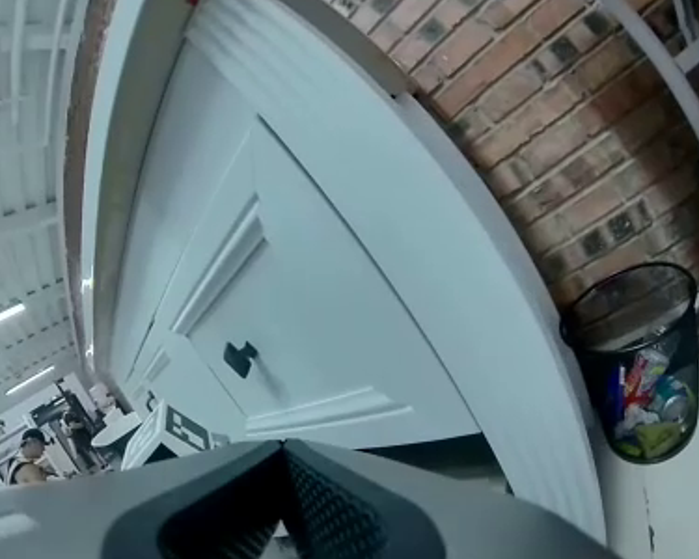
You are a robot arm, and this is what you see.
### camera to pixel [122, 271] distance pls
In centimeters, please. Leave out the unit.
31.4

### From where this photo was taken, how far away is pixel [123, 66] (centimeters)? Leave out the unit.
12.7

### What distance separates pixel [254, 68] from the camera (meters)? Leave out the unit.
0.131

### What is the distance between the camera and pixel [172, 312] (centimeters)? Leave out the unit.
26.9

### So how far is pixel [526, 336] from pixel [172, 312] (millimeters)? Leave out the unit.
313

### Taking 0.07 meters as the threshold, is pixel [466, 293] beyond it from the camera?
yes

